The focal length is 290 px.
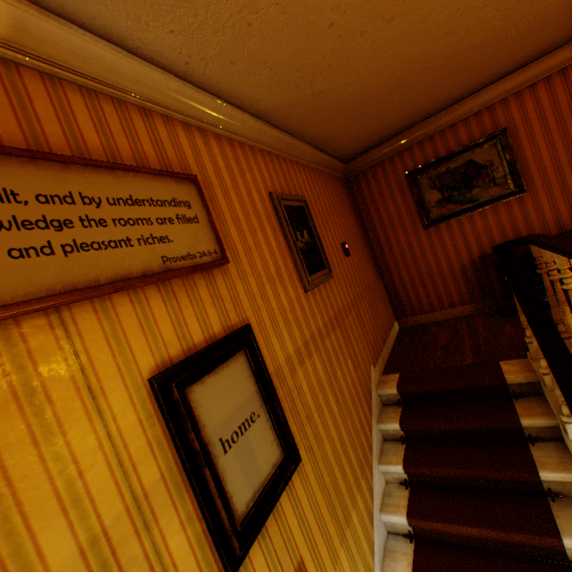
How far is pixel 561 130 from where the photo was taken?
3848 millimetres

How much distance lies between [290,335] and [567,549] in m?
2.51

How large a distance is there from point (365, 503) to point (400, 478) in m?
0.60

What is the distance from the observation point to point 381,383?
11.9ft

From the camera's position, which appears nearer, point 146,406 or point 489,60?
point 146,406

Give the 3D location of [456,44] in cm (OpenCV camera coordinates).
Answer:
(161, -229, 271)

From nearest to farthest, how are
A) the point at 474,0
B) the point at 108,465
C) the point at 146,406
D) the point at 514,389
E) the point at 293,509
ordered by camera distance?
the point at 108,465 → the point at 146,406 → the point at 293,509 → the point at 474,0 → the point at 514,389

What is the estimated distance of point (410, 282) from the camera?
516 cm

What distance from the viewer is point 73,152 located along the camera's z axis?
1.31 meters

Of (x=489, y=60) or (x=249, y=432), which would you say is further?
(x=489, y=60)

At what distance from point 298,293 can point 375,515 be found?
2.18 m

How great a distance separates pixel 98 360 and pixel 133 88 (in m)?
1.52

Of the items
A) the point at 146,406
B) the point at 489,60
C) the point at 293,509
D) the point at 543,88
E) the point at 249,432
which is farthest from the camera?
the point at 543,88

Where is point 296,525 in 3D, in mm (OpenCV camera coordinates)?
(65, 1502, 1797)

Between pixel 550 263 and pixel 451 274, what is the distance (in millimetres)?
2495

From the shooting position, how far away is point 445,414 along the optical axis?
2.98 metres

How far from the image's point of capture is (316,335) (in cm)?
271

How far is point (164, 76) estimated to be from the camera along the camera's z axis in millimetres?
1779

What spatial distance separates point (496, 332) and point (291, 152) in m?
3.57

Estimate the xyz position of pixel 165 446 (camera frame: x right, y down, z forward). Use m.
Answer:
(-0.54, 0.71, 1.27)

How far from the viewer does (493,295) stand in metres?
4.18

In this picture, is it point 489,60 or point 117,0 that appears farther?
point 489,60

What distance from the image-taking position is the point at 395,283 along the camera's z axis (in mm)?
5281
